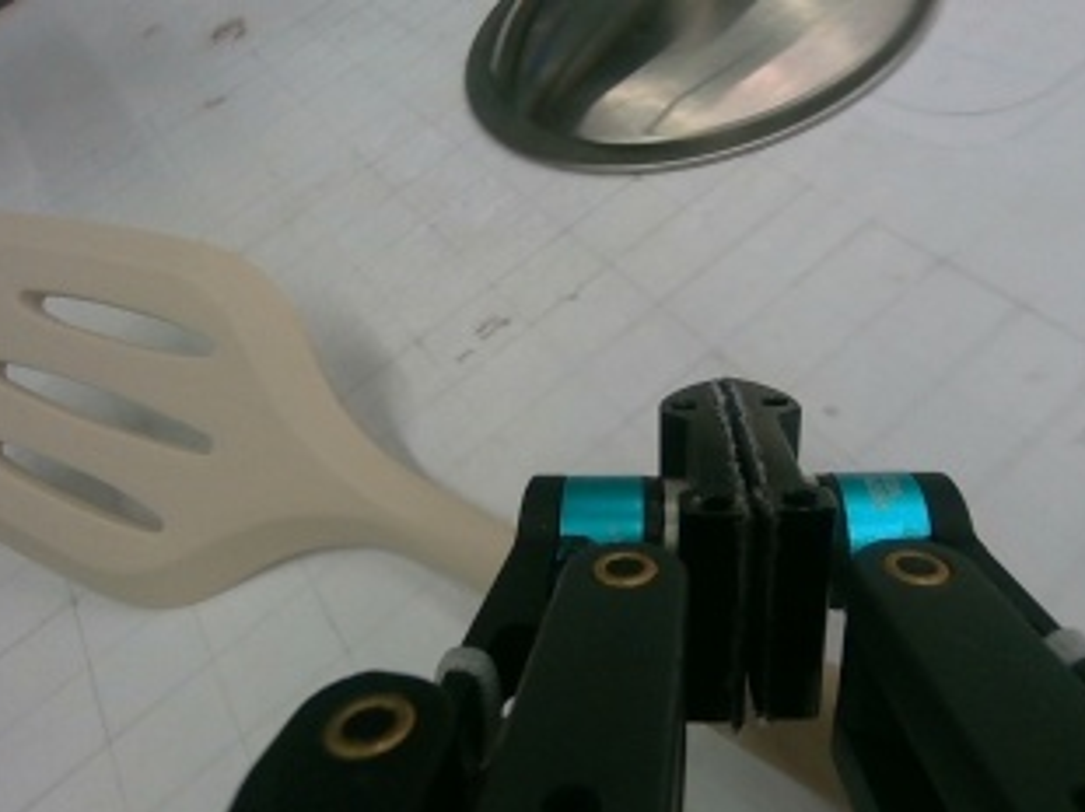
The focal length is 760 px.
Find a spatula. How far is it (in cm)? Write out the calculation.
Location: (64, 334)
Edges: (166, 605), (264, 276)
Size in the image = √((264 - 166)² + (605 - 276)²) = 343 px
Actual size ≈ 7.4 cm
Distance = focal length · actual size / size in the image = 760 · 7.4 / 343 = 16.4 cm
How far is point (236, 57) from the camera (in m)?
0.303
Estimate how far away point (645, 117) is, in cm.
20.9
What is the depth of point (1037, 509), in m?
0.128
